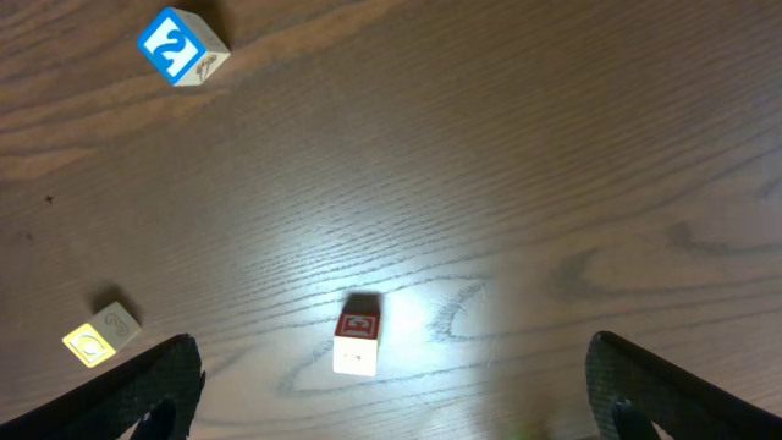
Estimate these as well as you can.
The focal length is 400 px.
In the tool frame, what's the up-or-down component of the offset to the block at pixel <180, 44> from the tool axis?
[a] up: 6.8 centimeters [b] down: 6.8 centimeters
[a]
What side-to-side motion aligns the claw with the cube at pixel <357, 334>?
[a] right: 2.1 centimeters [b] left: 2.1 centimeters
[b]
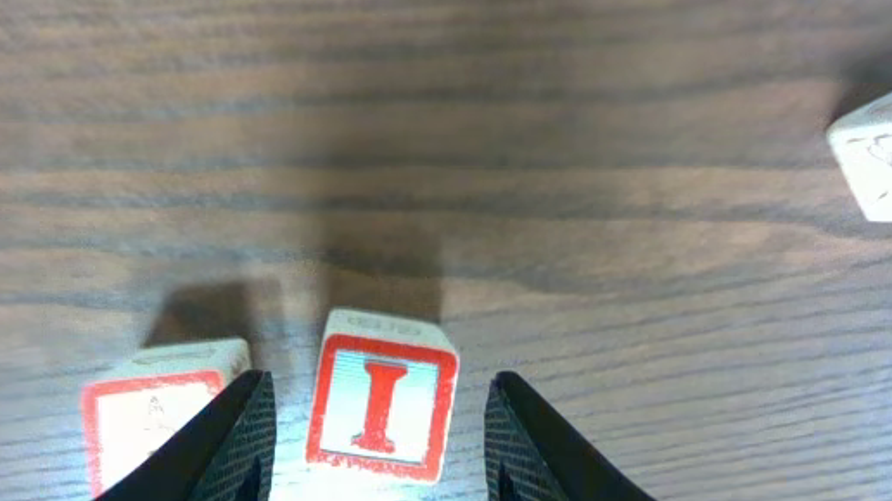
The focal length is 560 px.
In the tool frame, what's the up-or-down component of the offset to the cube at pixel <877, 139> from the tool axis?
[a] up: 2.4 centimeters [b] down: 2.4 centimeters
[a]
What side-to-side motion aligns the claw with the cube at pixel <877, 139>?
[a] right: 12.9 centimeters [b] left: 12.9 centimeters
[a]
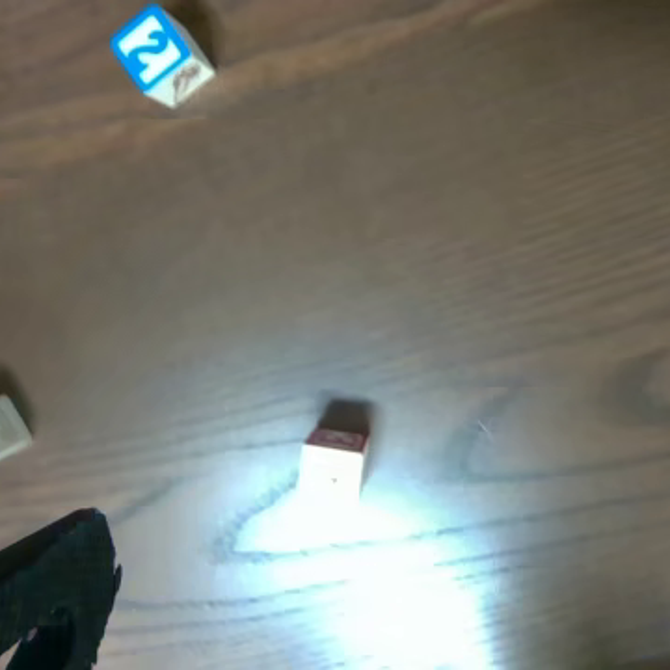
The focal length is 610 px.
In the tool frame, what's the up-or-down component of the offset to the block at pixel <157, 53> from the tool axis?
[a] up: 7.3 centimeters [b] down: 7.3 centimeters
[a]
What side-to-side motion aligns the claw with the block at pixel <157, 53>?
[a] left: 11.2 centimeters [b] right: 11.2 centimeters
[a]
